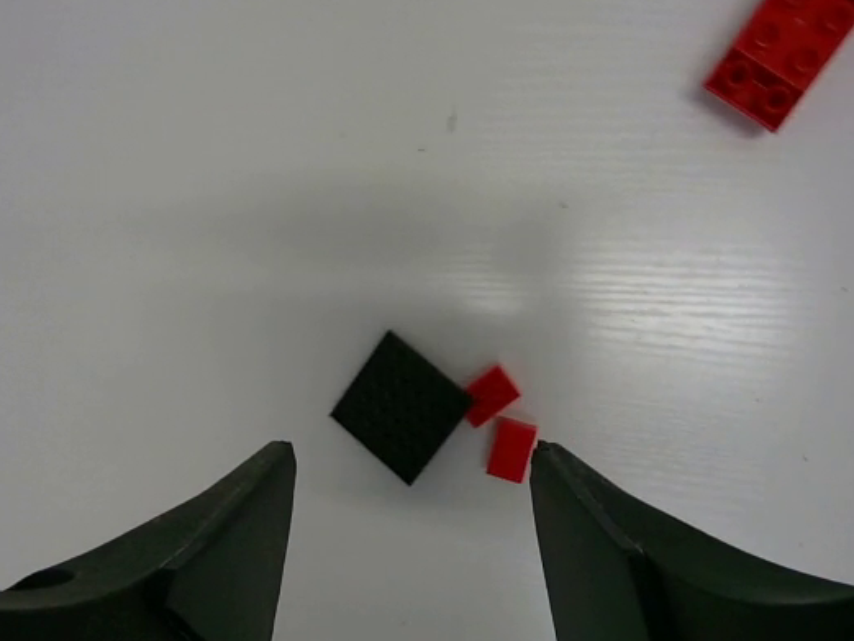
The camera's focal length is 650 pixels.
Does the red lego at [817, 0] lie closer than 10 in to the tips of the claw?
Yes.

